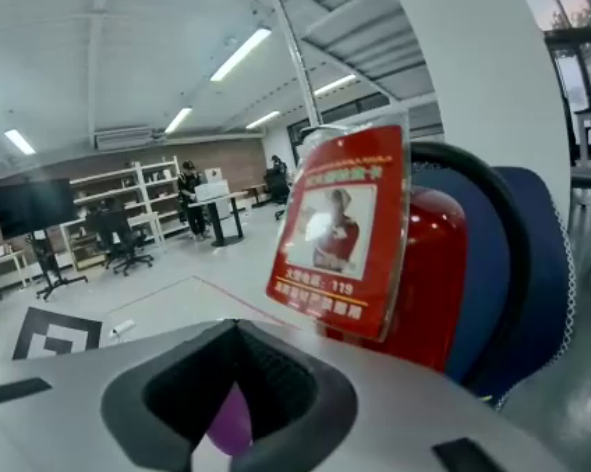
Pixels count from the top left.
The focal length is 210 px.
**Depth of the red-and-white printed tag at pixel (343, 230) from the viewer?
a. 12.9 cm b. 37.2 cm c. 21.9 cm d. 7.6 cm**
a

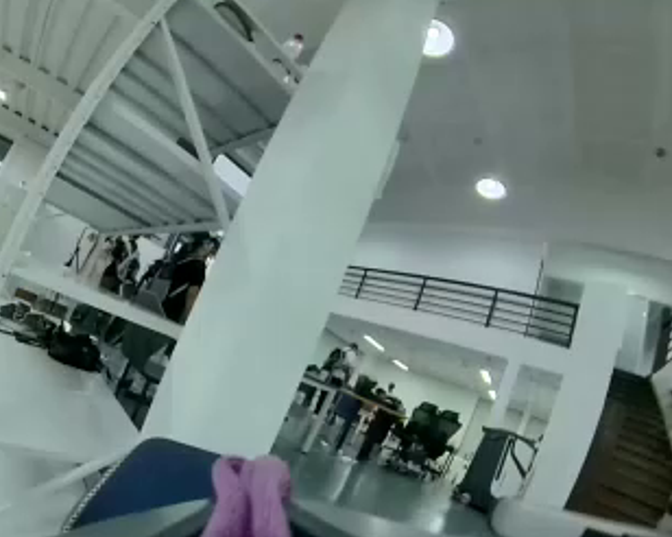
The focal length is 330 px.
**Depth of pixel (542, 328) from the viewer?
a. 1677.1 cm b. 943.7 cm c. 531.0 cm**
c

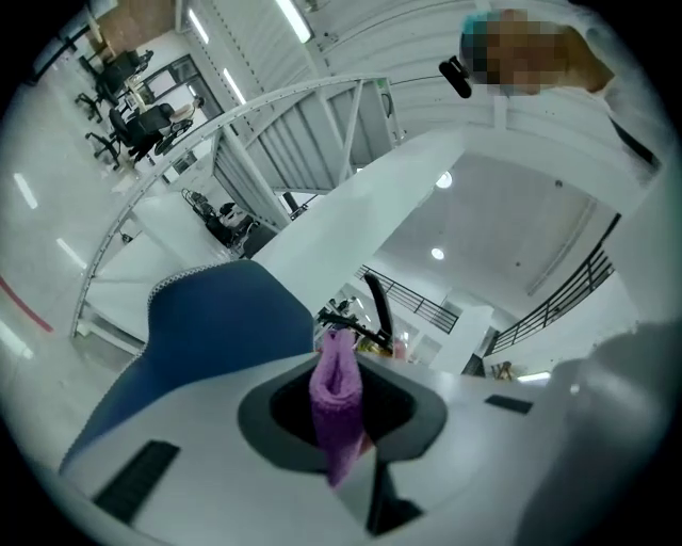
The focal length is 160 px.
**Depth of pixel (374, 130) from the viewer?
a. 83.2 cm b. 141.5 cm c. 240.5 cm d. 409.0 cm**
a

